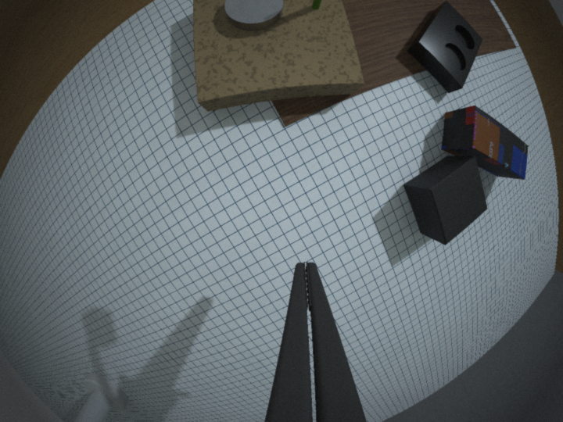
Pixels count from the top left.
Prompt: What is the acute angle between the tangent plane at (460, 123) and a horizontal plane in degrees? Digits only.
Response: 90

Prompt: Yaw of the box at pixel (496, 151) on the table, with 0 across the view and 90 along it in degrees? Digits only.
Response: 11

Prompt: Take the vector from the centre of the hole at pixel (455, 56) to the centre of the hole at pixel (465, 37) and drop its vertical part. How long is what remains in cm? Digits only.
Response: 4.4

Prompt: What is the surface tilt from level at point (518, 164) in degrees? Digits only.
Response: 0

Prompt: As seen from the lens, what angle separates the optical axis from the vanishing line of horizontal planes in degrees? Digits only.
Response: 79

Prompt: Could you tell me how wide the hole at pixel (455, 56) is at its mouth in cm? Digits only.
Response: 3.2

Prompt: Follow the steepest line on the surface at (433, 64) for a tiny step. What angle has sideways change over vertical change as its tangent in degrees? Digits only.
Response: 0

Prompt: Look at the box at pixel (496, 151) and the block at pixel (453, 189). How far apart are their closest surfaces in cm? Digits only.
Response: 0.4

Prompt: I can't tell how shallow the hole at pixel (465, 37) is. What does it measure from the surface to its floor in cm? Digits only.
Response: 0.9

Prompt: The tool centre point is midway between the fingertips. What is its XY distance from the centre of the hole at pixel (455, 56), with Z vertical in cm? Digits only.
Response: 24.4

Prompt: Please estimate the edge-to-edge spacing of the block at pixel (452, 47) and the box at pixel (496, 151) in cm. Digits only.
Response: 2.4

